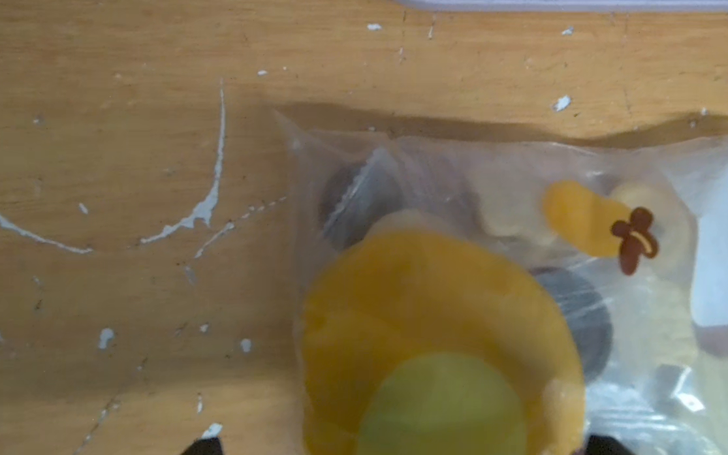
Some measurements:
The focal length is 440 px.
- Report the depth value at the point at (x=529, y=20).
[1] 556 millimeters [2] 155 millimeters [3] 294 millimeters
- 2
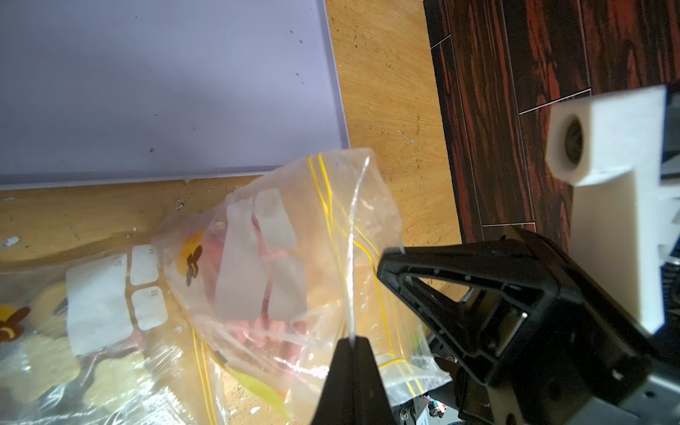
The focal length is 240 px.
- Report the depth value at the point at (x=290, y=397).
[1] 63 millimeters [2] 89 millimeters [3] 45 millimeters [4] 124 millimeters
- 4
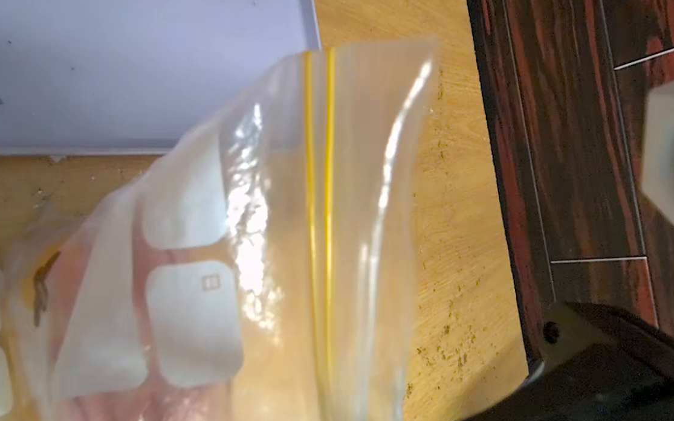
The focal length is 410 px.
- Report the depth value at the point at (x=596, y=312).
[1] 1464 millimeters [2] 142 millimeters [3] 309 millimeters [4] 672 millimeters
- 2
